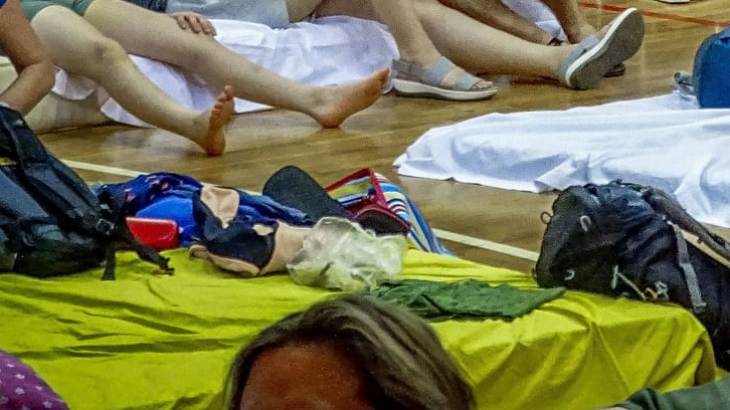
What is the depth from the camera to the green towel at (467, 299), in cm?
1050.4
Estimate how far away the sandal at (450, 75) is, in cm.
1478.7
